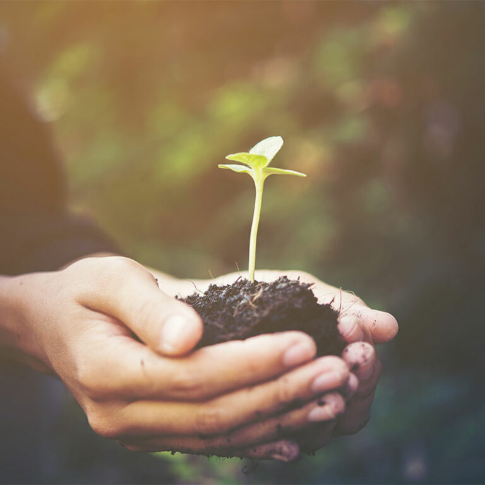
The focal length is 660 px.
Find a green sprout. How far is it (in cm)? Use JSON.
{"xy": [258, 175], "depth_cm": 26.9}
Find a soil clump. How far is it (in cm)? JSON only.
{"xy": [266, 312], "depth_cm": 23.7}
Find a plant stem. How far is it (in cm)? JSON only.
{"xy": [255, 223], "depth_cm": 26.7}
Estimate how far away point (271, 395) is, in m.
0.225
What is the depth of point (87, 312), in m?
0.257
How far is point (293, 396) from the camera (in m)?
0.225
